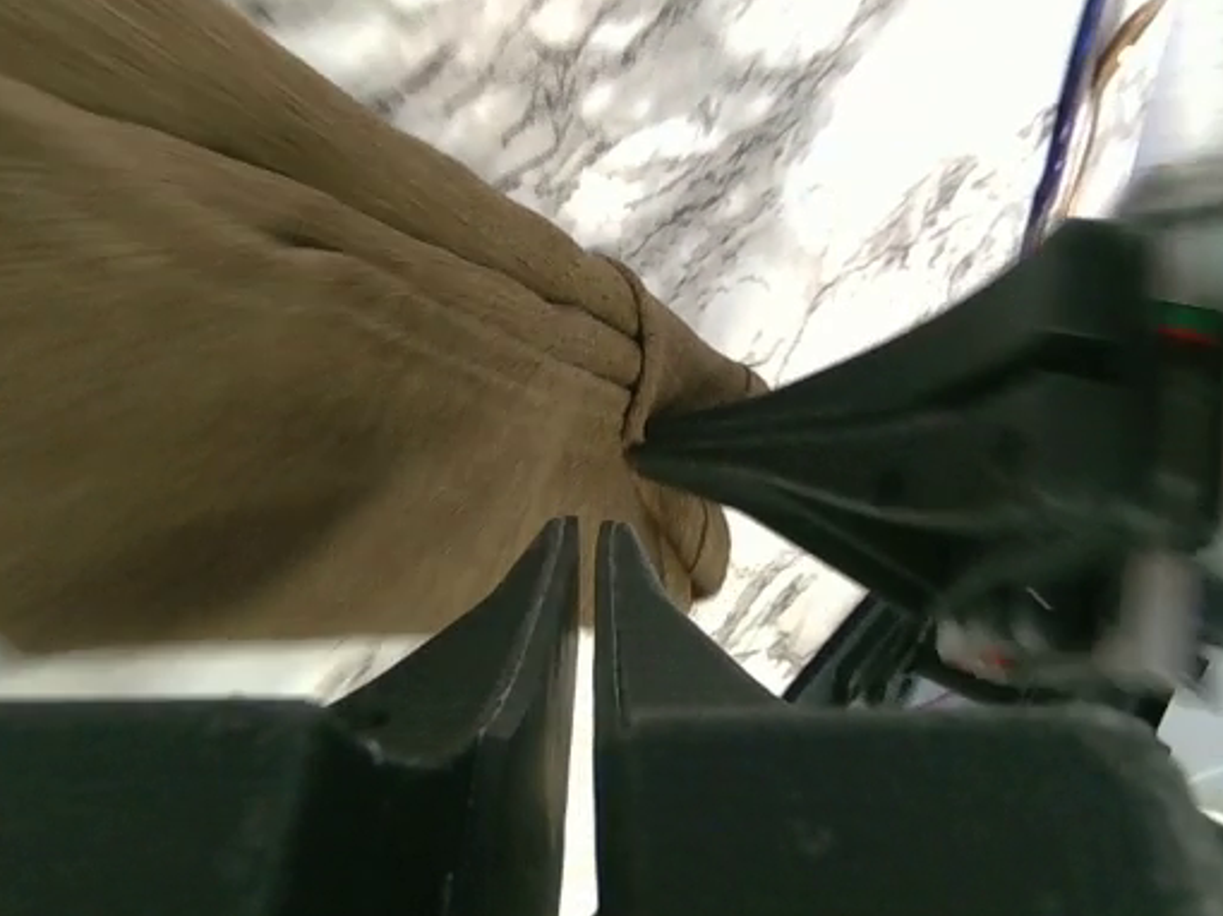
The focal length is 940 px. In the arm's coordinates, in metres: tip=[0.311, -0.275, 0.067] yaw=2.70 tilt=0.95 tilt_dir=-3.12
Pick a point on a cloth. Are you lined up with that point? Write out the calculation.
Cloth: pixel (219, 363)
Going straight down, the gripper lands at: (425, 460)
Error right in the image ≈ -0.032 m
Error up in the image ≈ 0.031 m
Image right, in the arm's axes = (cos(yaw), sin(yaw)) = (cos(2.70), sin(2.70)) = (-0.904, 0.427)
Image up, in the arm's axes = (-sin(yaw), cos(yaw)) = (-0.427, -0.904)
Move = error right * image right + error up * image up = -0.032 * (-0.904, 0.427) + 0.031 * (-0.427, -0.904) = (0.016, -0.042) m
New position = tip + move = (0.311, -0.275) + (0.016, -0.042) = (0.327, -0.317) m
Length of the move = sqrt(0.016^2 + (-0.042)^2) = 0.045 m
Lined up (within 0.02 m)? 0.045 >= 0.02, so no
